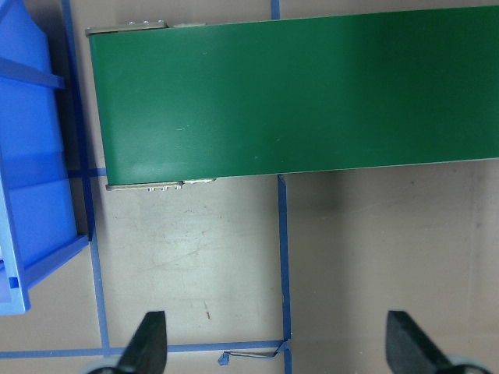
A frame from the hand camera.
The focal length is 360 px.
**Question:** Looking at the image, does the blue bin at [39, 237] sit to the right of the end effector?
**Answer:** nope

**Question:** how far forward along the gripper's axis is the blue bin at [39, 237] relative to the finger tips
**Answer:** Something like 205 mm.

